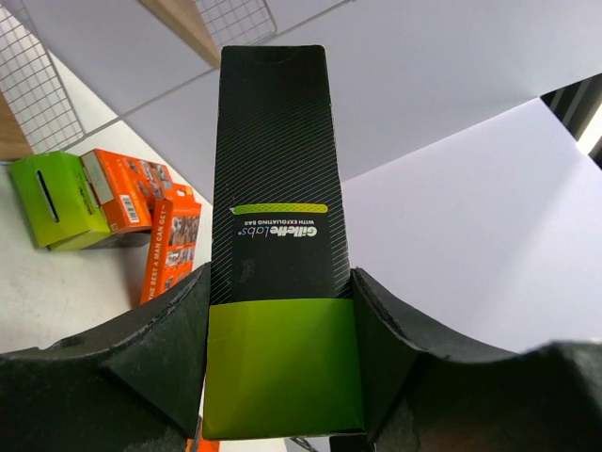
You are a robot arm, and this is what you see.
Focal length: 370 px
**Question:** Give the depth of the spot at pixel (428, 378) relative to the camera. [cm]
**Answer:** Its depth is about 6.1 cm.

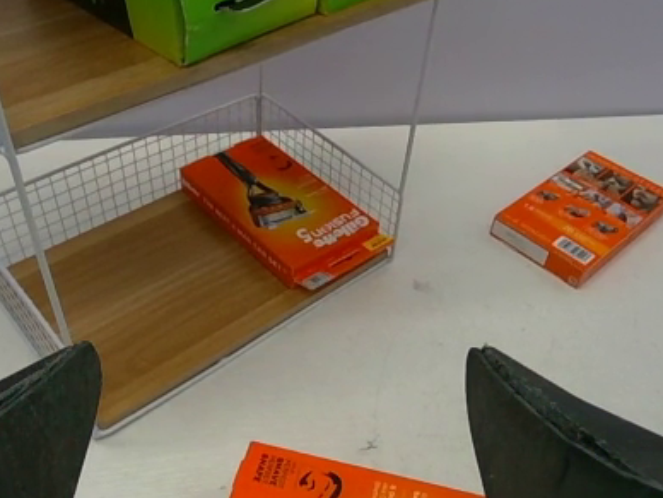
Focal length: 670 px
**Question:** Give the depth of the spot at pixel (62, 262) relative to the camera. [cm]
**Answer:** Its depth is about 56.3 cm.

